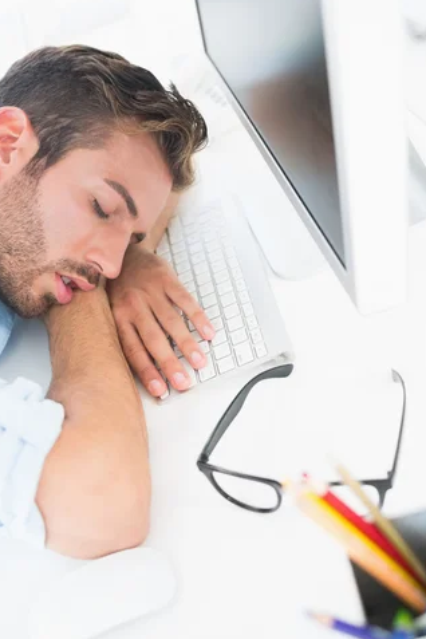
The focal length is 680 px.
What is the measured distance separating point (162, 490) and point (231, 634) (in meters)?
0.14

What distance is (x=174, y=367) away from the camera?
666mm

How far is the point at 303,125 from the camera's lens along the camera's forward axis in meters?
0.51

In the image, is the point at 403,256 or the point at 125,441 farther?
the point at 125,441

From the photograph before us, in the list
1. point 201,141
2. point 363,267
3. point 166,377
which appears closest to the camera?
point 363,267

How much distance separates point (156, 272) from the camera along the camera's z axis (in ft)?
2.59

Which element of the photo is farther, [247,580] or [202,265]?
[202,265]

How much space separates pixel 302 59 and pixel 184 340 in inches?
12.3

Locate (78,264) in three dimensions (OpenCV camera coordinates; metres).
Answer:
(-0.15, -0.06, 0.78)

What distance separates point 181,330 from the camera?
70 cm

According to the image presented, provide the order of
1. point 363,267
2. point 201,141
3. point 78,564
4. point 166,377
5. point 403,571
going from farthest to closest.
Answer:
point 201,141
point 166,377
point 78,564
point 363,267
point 403,571

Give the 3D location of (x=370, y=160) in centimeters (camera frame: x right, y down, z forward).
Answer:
(9, -9, 39)

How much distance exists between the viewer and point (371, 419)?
0.56m

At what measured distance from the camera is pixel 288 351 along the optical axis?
637 mm

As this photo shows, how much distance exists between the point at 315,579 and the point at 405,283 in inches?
8.3

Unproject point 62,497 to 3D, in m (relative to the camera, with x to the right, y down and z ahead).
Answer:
(-0.12, 0.14, 0.53)

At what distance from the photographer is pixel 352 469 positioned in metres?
0.52

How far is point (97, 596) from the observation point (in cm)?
48

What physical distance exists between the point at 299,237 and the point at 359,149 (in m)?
0.39

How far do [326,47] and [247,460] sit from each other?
33 cm

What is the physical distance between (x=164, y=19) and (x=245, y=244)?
751 mm

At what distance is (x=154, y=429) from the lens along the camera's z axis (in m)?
0.63

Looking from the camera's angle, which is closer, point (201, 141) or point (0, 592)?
point (0, 592)
